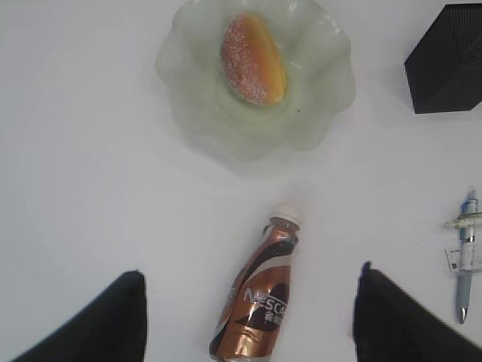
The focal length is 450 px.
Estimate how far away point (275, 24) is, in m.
0.55
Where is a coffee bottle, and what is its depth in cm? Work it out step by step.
Location: (257, 301)
Edges: (235, 281), (288, 301)
Apparent span = √((288 - 235)² + (301 - 281)²) = 57 px
Actual span ≈ 5.4 cm
Depth = focal length × actual span / apparent span = 450 × 5.4 / 57 = 42.6 cm
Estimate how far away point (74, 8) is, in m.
0.57
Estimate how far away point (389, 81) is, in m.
0.56
